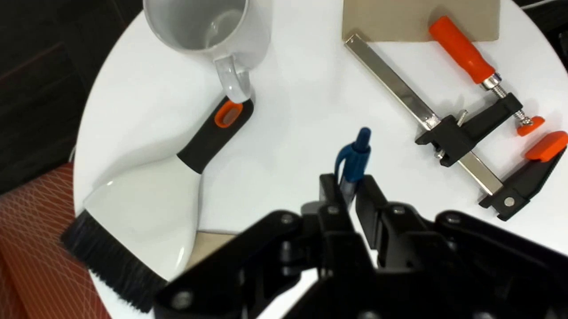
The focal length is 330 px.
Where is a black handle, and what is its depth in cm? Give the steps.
Pixel: (219, 127)
Edges: (205, 121), (228, 140)
Span in pixels = √((228 - 205)² + (140 - 121)²) = 30 px
Actual span ≈ 3.2 cm
Depth = focal length · actual span / span in pixels = 330 · 3.2 / 30 = 35.2 cm
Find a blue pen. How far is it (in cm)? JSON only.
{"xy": [353, 154], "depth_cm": 15.9}
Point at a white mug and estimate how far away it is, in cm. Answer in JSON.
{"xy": [215, 29], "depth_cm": 37.4}
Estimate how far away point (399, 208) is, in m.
0.128
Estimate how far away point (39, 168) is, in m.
1.193
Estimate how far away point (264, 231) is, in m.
0.112
